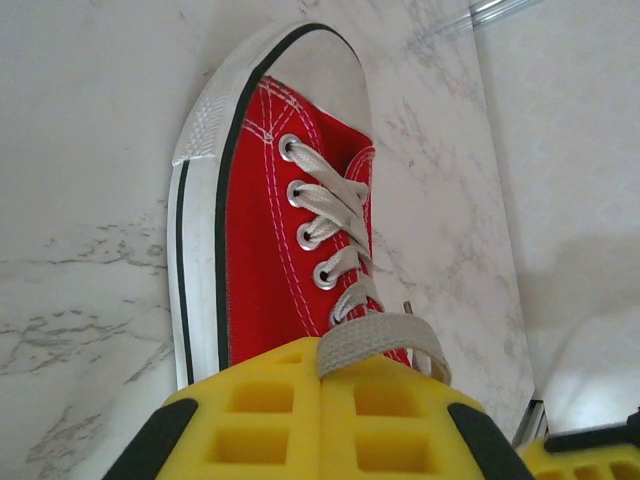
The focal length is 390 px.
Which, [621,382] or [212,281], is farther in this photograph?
[621,382]

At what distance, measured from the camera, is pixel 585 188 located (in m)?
0.646

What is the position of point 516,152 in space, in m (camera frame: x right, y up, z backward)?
(0.362, 0.157, -0.711)

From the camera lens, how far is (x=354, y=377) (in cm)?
7.3

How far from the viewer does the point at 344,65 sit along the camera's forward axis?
164mm

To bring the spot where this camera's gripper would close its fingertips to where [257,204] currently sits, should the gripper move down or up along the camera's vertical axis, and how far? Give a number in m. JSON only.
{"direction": "up", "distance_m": 0.041}

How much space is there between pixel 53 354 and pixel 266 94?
0.330 feet

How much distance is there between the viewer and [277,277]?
13.2cm

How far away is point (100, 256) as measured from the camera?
0.378 feet

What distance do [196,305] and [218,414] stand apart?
0.213 feet

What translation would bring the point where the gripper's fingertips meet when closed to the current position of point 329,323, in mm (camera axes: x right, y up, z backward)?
(3, 0, -40)

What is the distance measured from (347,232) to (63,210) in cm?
8.8

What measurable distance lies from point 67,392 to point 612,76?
32.06 inches

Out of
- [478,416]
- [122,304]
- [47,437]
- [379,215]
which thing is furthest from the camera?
[379,215]

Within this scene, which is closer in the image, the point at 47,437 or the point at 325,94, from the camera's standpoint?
the point at 47,437

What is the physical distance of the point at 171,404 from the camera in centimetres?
6.4

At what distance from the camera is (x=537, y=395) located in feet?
2.240

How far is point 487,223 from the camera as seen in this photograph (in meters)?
0.549

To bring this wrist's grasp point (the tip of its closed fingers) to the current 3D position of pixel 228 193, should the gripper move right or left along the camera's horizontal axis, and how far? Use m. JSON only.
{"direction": "left", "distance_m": 0.029}

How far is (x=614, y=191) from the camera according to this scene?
24.51 inches

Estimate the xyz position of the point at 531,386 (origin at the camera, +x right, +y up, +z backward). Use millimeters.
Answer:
(344, -239, -627)

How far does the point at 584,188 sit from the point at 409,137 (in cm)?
47.2

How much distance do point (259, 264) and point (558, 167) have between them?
0.708 metres

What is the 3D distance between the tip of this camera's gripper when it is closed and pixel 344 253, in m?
0.048

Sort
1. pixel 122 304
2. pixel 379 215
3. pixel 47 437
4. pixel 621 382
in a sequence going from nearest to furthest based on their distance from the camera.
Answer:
pixel 47 437
pixel 122 304
pixel 379 215
pixel 621 382

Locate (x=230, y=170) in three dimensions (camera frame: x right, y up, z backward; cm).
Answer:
(-2.8, 2.2, -12.5)
